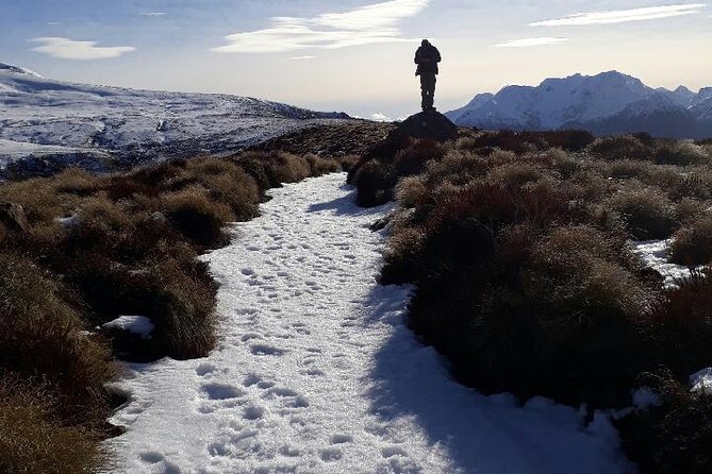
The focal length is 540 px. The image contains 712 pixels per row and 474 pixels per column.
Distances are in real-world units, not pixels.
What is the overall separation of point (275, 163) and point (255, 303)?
15.9m

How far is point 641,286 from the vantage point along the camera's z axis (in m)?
5.68

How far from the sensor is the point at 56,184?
15.2m

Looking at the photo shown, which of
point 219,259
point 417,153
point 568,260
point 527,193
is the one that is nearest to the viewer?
point 568,260

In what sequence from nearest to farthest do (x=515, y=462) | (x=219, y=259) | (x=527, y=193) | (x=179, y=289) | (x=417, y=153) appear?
(x=515, y=462) → (x=179, y=289) → (x=527, y=193) → (x=219, y=259) → (x=417, y=153)

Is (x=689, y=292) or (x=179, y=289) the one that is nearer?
(x=689, y=292)

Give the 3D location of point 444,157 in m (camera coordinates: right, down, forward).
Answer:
(2.55, -2.29, 15.46)

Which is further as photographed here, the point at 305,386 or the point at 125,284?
the point at 125,284

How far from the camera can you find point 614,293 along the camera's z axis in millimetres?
5160

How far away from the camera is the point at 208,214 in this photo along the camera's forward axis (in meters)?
12.3

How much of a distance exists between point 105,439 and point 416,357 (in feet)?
10.9

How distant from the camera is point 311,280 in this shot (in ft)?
31.0

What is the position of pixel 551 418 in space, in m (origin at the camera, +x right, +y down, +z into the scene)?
(1.74, 1.61, 4.75)

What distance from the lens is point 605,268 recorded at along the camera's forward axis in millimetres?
5410

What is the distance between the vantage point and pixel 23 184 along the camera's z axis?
630 inches

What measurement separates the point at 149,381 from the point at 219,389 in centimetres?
74

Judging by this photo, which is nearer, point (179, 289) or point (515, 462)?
point (515, 462)

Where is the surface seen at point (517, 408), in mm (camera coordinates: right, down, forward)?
(1517, 1611, 5016)

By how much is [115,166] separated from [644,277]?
5933 centimetres

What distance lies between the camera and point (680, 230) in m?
7.87

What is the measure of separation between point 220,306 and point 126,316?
1.77m

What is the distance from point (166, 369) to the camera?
5.92 meters

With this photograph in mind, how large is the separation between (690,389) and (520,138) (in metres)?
17.0
